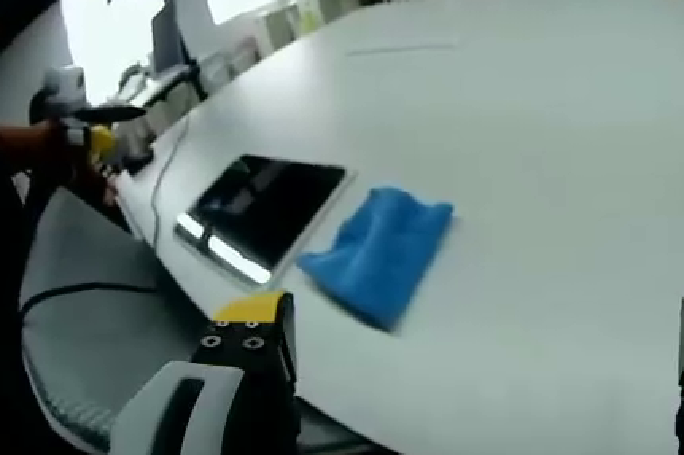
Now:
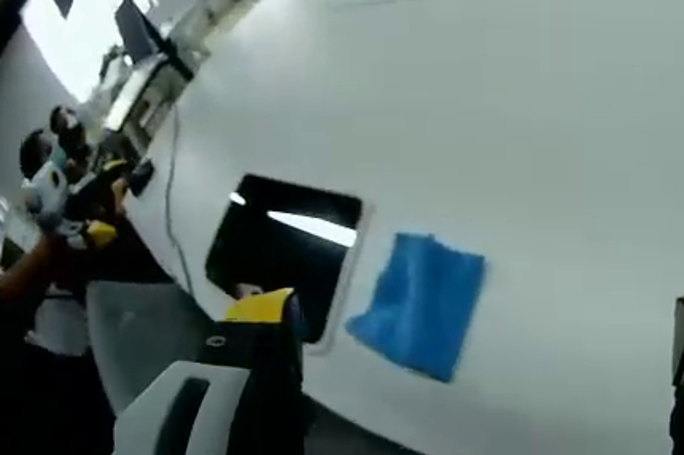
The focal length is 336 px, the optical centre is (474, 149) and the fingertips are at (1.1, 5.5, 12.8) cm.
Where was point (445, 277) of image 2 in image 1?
[410, 222]
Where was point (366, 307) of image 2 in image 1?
[324, 248]
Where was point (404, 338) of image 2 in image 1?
[354, 272]
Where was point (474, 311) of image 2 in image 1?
[436, 255]
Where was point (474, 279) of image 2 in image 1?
[440, 226]
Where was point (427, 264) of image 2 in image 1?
[393, 210]
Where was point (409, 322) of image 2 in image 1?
[363, 258]
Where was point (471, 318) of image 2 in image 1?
[431, 263]
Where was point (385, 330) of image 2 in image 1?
[336, 264]
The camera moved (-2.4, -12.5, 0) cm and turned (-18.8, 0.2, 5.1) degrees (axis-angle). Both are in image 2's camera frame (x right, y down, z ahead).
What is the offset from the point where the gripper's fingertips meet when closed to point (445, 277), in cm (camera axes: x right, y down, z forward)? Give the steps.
Same point in image 1: (410, 222)
Lens distortion: small
With the camera's turn undone = (410, 222) rotated by (18.8, -0.2, -5.1) degrees = (412, 116)
Shift in y = 116 − 277 = -161 px
Pixels from centre = 116 − 149 = -33 px
Depth = (focal length × move down − pixels from centre × move ahead) / shift = (336 × (-12.5) − (-33) × 0) / (-161) = (-4200 − 0) / (-161) = -4200 / (-161) = 26.1 cm
Right of the camera ≈ -2.3 cm
Down from the camera ≈ 10.6 cm
Offset = (right, down, depth) − fingertips = (-2.3, 10.6, 26.1) − (1.1, 5.5, 12.8) = (-3.4, 5.1, 13.3) cm
Between the fingers? no
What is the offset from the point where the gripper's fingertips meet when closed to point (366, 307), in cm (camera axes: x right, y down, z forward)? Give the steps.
Same point in image 1: (324, 248)
Lens distortion: large, but it has little effect on this depth
With the camera's turn undone = (324, 248) rotated by (18.8, -0.2, -5.1) degrees = (334, 147)
Shift in y = 147 − 307 = -160 px
Pixels from centre = 147 − 149 = -2 px
Depth = (focal length × move down − pixels from centre × move ahead) / shift = (336 × (-12.5) − (-2) × 0) / (-160) = (-4200 − 0) / (-160) = -4200 / (-160) = 26.2 cm
Right of the camera ≈ -9.5 cm
Down from the camera ≈ 14.0 cm
Offset = (right, down, depth) − fingertips = (-9.5, 14.0, 26.2) − (1.1, 5.5, 12.8) = (-10.6, 8.5, 13.4) cm
Between the fingers? no
